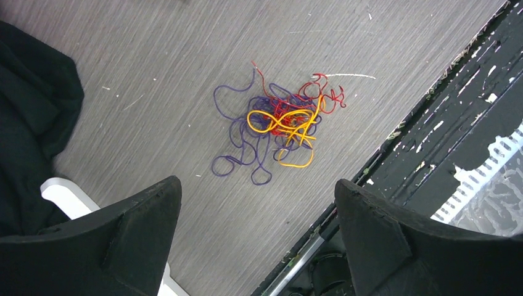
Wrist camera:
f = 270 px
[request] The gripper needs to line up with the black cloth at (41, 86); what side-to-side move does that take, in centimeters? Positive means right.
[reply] -25.0
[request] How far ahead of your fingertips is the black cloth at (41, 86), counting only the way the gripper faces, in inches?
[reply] 6.6
